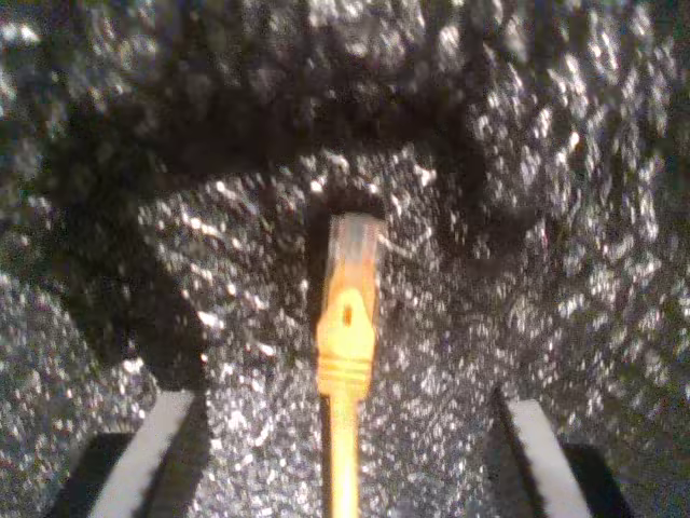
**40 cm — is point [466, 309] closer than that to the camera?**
yes

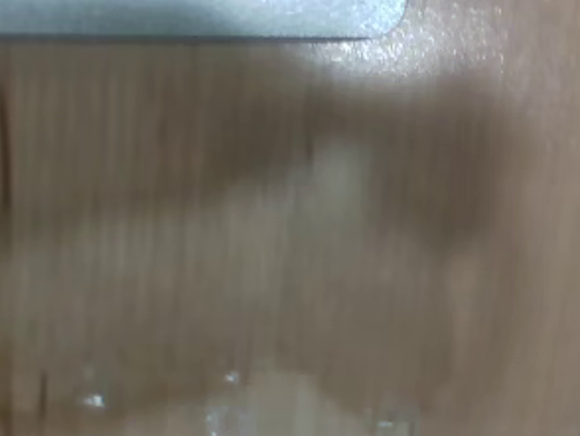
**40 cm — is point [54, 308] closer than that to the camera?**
yes

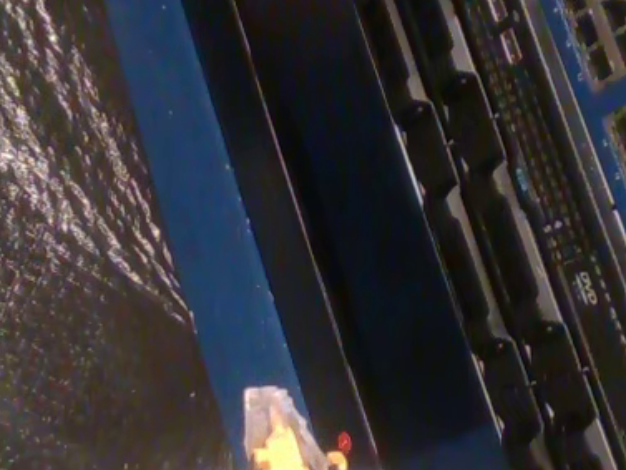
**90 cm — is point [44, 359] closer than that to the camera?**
yes

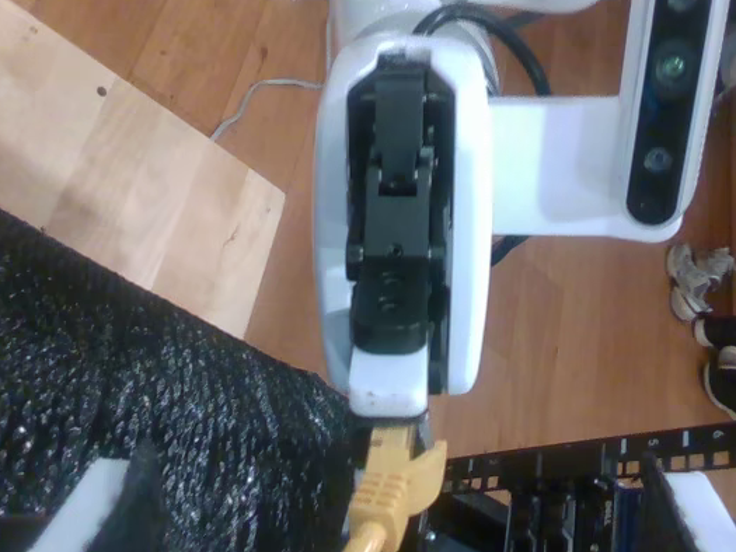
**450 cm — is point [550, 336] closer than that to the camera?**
yes

